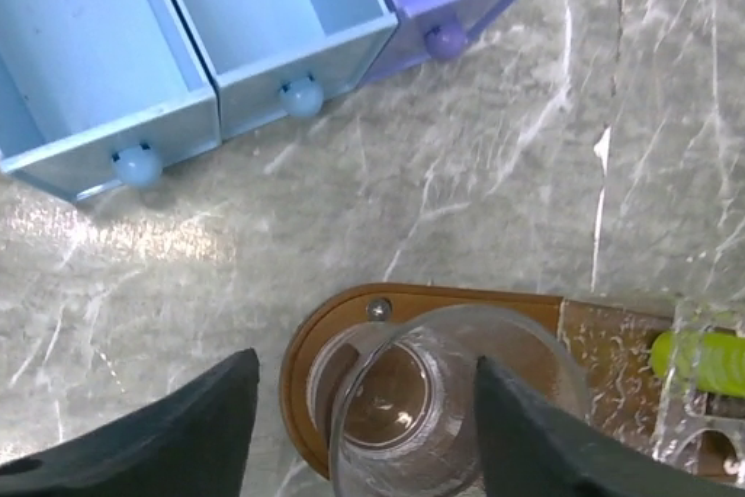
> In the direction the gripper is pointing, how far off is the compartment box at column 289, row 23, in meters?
Looking down the gripper's axis, the fingertips are behind the compartment box at column 289, row 23 by 0.199 meters.
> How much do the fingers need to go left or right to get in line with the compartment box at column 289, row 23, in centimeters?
The arm's lateral step to align the jaws with the compartment box at column 289, row 23 is 4.5 centimeters left.
